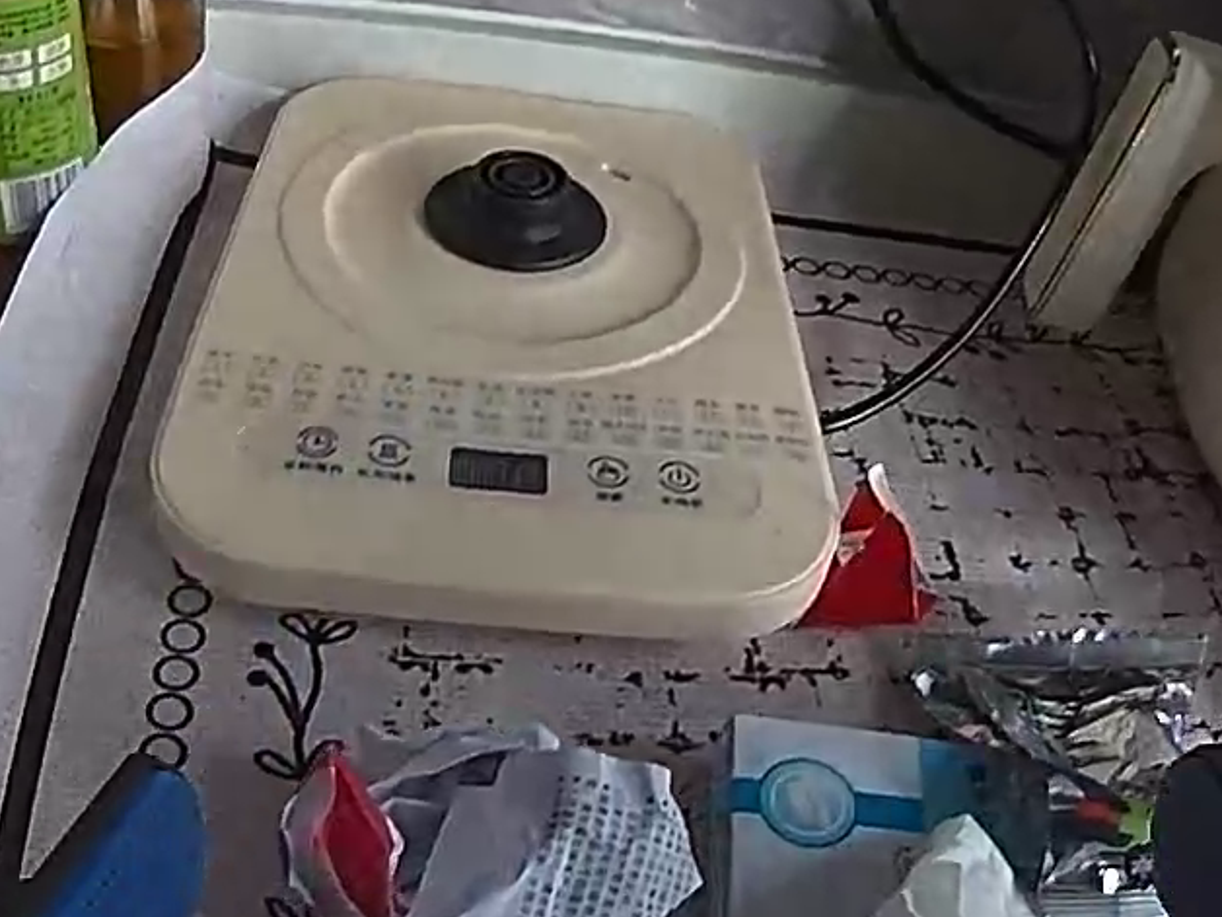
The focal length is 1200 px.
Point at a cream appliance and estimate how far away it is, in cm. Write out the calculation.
Location: (495, 353)
Endpoints: (191, 330), (809, 386)
Size in pixels = √((809 - 191)² + (386 - 330)²) = 621 px
Actual size ≈ 17.1 cm
Distance = focal length × actual size / size in pixels = 1200 × 17.1 / 621 = 33.0 cm
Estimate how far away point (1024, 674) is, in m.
0.288
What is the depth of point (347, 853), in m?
0.183
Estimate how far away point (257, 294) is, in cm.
31.9
